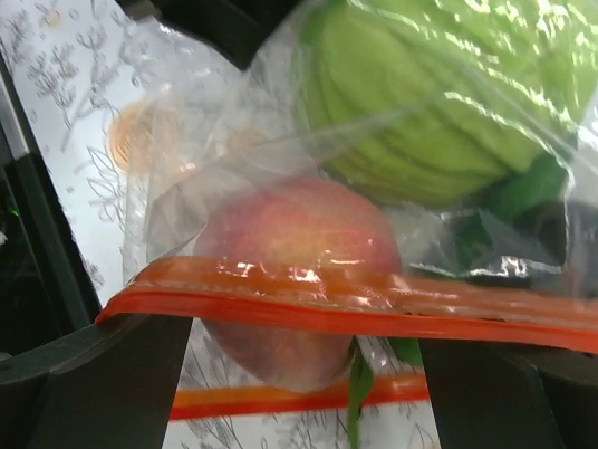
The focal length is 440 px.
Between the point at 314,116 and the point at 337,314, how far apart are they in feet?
0.242

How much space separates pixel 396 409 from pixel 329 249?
9.0cm

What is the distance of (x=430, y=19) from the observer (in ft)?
0.400

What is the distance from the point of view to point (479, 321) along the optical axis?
0.101 meters

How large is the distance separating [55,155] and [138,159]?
1.94 inches

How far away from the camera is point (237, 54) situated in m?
0.197

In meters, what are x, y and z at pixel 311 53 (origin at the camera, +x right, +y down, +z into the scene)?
(0.004, -0.055, 0.142)

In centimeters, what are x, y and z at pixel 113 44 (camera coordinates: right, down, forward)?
(-10.0, -9.7, 23.8)

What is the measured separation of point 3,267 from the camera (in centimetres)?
22.2

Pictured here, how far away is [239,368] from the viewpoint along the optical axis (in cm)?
19.5

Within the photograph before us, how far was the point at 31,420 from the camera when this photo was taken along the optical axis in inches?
2.47

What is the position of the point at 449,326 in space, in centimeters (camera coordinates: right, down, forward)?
(3.5, 2.4, 10.0)

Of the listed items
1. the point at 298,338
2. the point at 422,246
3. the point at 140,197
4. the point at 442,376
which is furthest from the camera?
the point at 140,197

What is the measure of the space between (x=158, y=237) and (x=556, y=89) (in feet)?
0.567

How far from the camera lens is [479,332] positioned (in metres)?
0.095

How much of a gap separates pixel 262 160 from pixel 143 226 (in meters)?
0.069

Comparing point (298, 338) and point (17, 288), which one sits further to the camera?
point (17, 288)

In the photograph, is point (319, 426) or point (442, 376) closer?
point (442, 376)

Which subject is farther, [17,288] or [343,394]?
[17,288]

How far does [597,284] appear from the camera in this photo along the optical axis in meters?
0.162

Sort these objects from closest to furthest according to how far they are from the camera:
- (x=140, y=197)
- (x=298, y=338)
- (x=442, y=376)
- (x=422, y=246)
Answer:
(x=442, y=376) < (x=298, y=338) < (x=422, y=246) < (x=140, y=197)

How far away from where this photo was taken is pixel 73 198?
0.226 meters

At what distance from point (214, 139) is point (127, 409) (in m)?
0.147
